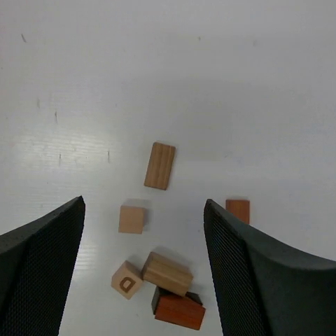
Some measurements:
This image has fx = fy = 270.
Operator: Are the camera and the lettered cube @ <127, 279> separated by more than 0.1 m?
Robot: yes
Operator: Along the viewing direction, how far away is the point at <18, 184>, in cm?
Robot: 34.9 cm
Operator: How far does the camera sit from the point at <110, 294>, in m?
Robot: 0.364 m
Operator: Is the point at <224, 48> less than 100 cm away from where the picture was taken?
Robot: yes
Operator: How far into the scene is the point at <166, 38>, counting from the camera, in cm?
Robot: 38.4 cm
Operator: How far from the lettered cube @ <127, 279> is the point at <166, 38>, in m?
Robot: 0.328 m
